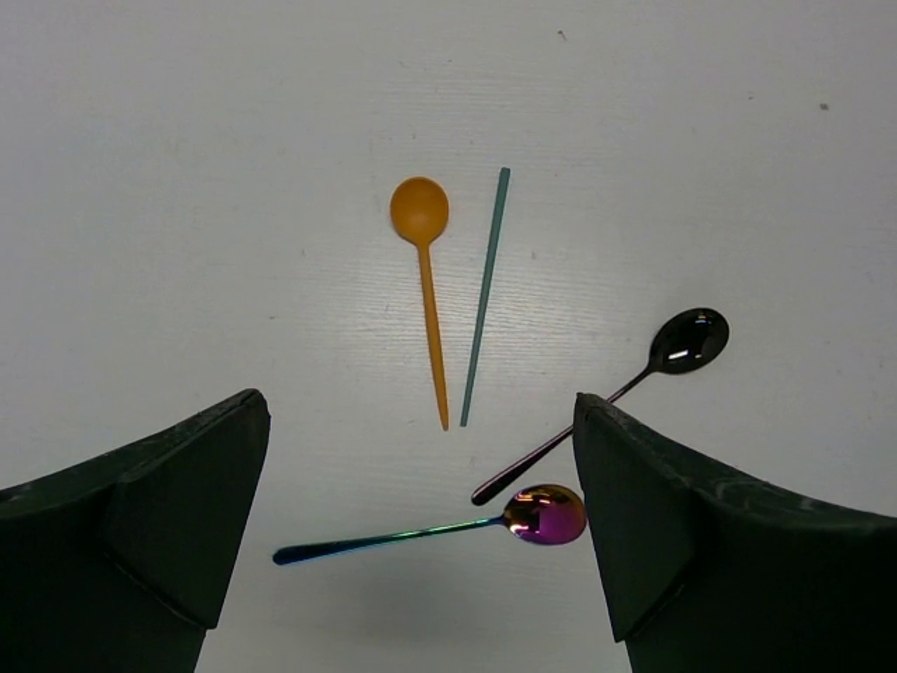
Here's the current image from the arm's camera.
Operator: How far do the fingertips need to slide left or right to match up with the black spoon at 693,337? (Unit: millimeters) Roughly is fine. Number only. Count right as positive.
Robot: 177
Operator: Along the tool's pointing axis, how far past the tip is the black spoon at 693,337? (Unit: millimeters) Roughly is fine. Number only.
Robot: 157
Operator: Estimate the straight-line distance from the gripper tips to the teal chopstick. (Unit: millimeters) Roughly is fine. Number only.
Robot: 296
